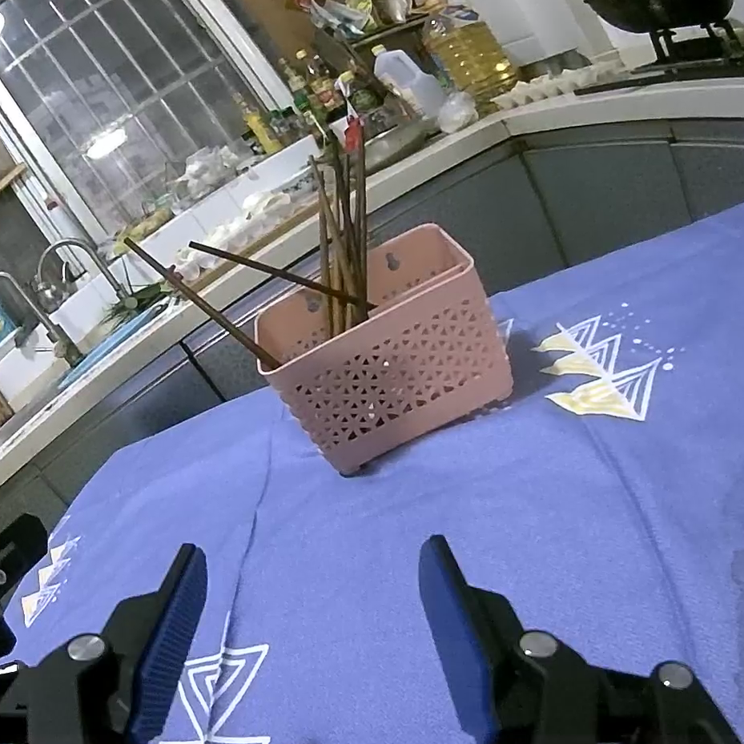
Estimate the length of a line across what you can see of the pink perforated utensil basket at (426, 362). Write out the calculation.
Physical size ≈ 15.4 cm
Edges: (281, 398), (486, 300)
Size in the image = √((486 - 281)² + (398 - 300)²) = 227 px
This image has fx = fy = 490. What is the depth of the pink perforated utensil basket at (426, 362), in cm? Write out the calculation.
Distance = focal length · physical size / size in the image = 490 · 15.4 / 227 = 33.2 cm
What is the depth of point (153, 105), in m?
1.252
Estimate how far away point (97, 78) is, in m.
1.162
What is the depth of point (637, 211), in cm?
62.3
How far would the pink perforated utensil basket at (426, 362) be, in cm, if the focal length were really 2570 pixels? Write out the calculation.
Distance = focal length · physical size / size in the image = 2570 · 15.4 / 227 = 174.4 cm
